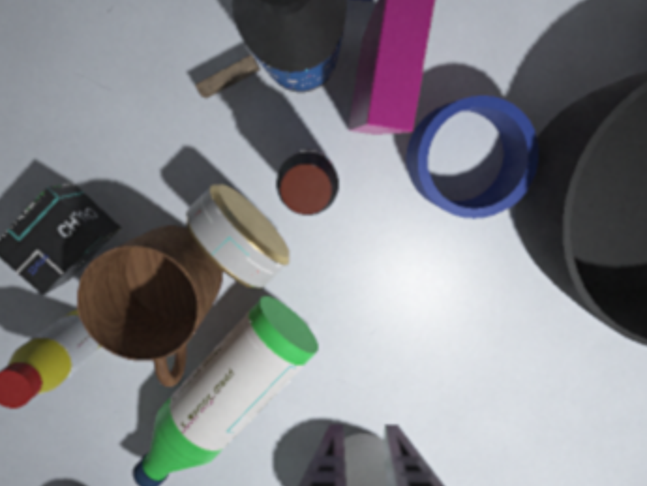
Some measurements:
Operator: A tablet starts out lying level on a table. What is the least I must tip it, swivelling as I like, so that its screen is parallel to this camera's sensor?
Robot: 13°.
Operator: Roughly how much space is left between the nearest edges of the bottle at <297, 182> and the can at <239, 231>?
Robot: 3.2 cm.
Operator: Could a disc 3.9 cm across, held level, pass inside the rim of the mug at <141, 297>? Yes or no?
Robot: Yes.
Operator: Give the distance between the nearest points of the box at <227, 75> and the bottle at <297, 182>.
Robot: 7.2 cm.
